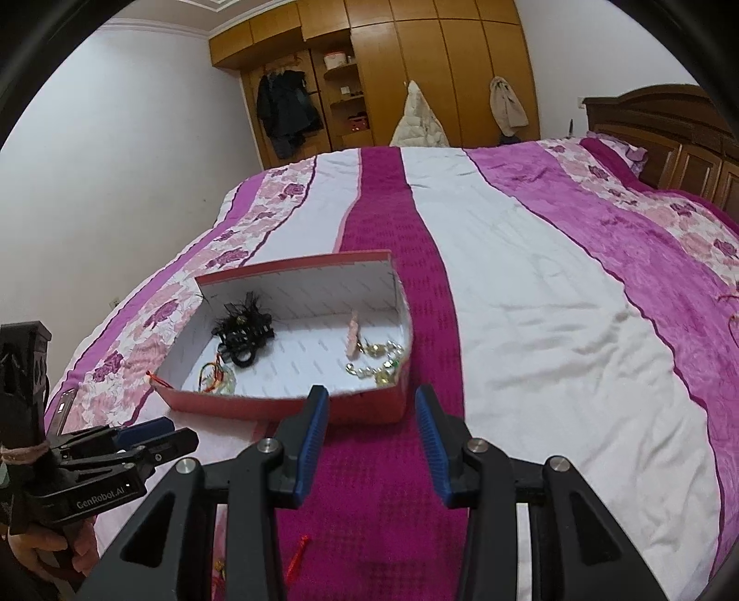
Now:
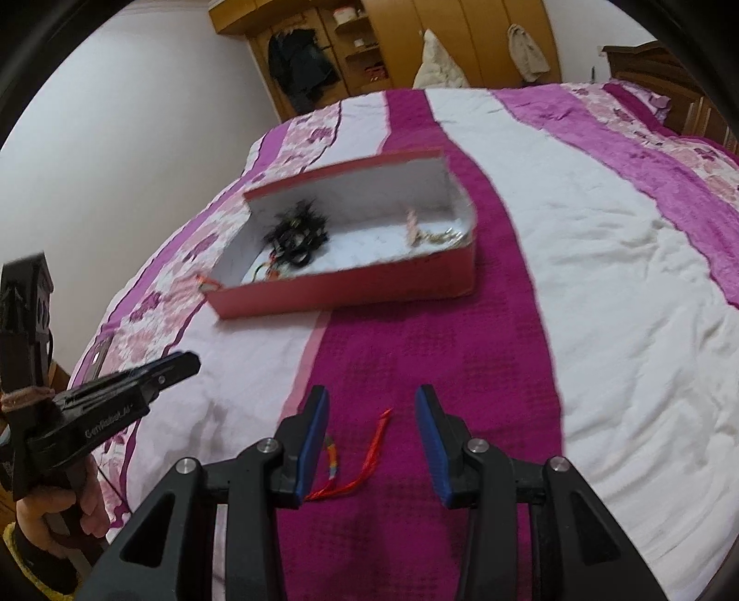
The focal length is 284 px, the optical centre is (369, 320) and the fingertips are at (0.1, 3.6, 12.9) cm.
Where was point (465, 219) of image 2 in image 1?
[406, 333]
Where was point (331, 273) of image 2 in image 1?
[264, 400]
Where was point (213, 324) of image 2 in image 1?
[164, 412]
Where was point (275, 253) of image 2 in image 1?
[223, 346]
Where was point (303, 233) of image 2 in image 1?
[248, 331]
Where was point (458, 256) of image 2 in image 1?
[385, 394]
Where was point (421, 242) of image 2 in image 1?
[360, 353]
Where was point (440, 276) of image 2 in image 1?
[367, 410]
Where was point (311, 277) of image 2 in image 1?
[246, 400]
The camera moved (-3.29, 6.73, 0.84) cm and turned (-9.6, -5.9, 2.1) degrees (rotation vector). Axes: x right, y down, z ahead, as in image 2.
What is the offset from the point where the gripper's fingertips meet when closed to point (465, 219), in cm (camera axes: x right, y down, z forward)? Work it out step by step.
In image 1: (406, 333)
Lens distortion: too large to triangulate
Estimated depth ≈ 26.5 cm
Right of the camera ≈ 9.8 cm
Down from the camera ≈ -10.4 cm
From the fingertips = (right, down, depth) - fingertips = (9.8, -10.4, 26.5) - (0.1, 3.6, 12.9) = (9.7, -14.0, 13.6) cm
Would the fingertips close on that exact spot? no
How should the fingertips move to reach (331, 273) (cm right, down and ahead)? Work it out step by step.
In image 1: (264, 400)
Lens distortion: too large to triangulate
Estimated depth ≈ 22.1 cm
Right of the camera = (x - centre x) × depth / focal length = (331 - 369) × 22.1 / 284 = -3.0 cm
Down from the camera = (y - centre y) × depth / focal length = (273 - 320) × 22.1 / 284 = -3.7 cm
From the fingertips = (right, down, depth) - fingertips = (-3.0, -3.7, 22.1) - (0.1, 3.6, 12.9) = (-3.1, -7.3, 9.2) cm
Would the fingertips close on that exact spot? no
